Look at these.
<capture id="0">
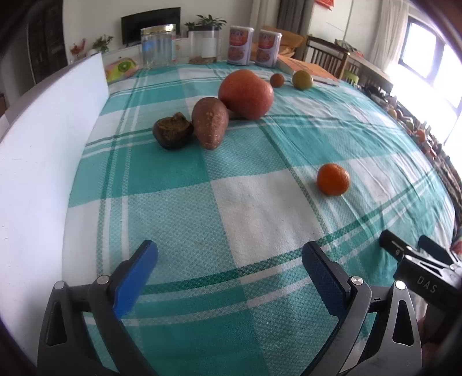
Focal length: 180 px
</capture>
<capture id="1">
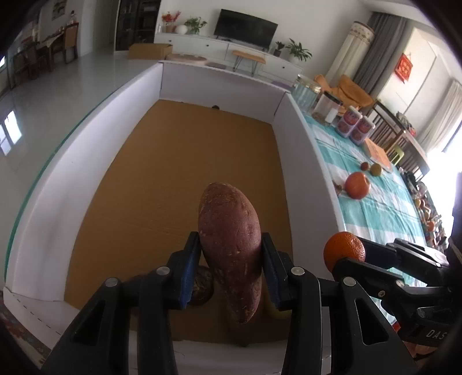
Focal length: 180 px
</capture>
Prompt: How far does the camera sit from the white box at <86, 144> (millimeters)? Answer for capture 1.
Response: 153

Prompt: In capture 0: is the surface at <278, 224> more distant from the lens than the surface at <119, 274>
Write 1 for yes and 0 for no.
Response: 1

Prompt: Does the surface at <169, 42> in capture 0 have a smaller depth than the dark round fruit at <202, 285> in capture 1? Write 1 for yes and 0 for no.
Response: 0

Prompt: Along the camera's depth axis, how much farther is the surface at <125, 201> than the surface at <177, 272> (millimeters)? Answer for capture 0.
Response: 26

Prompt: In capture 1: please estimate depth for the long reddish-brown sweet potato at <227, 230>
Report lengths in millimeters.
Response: 96

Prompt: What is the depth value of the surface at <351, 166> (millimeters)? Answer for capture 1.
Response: 438

